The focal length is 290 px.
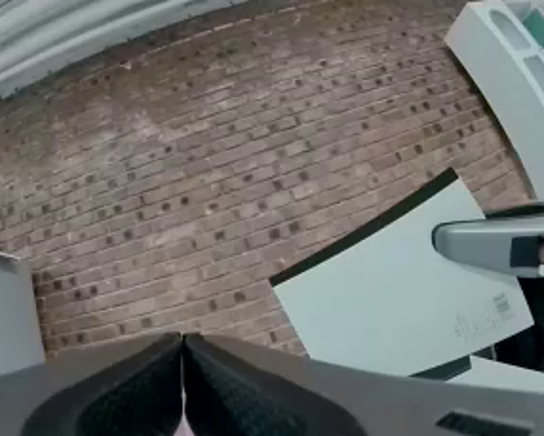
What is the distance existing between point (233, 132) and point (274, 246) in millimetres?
505

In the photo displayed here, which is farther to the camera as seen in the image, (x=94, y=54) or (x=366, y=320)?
(x=94, y=54)

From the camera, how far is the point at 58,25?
91.1 centimetres

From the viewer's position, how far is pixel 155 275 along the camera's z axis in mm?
1021

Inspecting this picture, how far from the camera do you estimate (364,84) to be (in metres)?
1.30

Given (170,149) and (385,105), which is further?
(385,105)

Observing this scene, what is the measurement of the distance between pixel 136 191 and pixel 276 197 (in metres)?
0.57

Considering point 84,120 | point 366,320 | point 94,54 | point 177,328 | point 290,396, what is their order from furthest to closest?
point 94,54 → point 84,120 → point 177,328 → point 366,320 → point 290,396

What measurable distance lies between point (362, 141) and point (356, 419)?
1.28 metres

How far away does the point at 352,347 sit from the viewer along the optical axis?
0.28m

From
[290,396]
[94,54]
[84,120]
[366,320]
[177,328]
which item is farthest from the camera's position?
[94,54]

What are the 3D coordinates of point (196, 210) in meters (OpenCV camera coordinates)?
(-0.289, -0.028, 1.093)

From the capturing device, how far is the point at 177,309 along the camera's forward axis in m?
1.01

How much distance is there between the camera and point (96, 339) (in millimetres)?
940

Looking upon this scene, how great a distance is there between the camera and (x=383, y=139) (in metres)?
1.25

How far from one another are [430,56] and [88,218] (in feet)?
6.17

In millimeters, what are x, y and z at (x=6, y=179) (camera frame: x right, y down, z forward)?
(-1293, -171, 1014)

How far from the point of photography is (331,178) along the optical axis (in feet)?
3.87

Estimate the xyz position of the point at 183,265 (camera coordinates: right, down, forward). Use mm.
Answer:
(-324, 185, 1042)

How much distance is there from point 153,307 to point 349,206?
0.84 meters

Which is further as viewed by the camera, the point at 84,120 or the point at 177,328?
the point at 84,120

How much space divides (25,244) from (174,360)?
4.478 feet

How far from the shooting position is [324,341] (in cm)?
29.1
